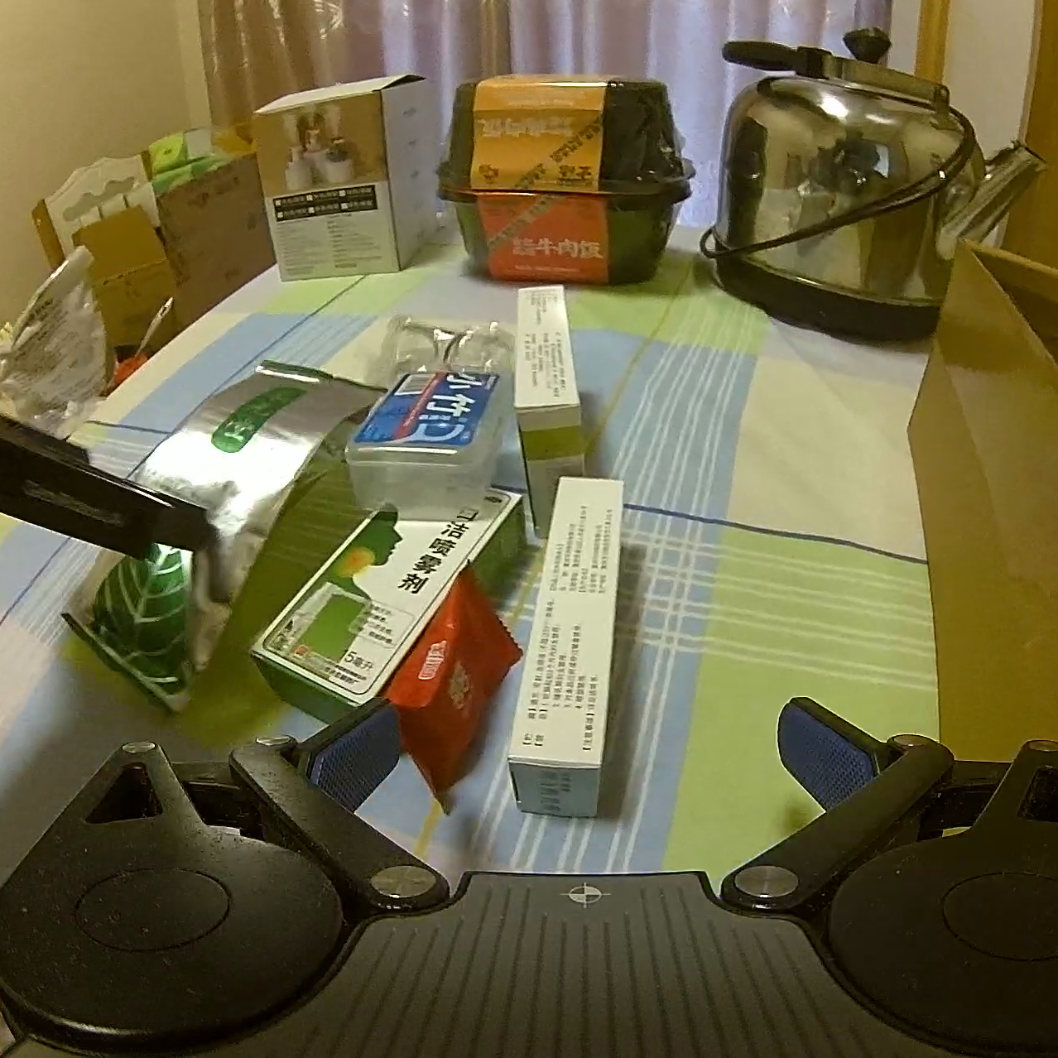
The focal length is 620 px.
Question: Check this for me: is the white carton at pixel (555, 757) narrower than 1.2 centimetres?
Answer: Nope.

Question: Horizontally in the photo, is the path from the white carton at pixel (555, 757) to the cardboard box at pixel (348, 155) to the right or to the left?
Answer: left

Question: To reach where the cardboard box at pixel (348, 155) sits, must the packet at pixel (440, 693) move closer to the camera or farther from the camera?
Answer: farther

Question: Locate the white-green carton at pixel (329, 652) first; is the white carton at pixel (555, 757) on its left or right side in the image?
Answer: right

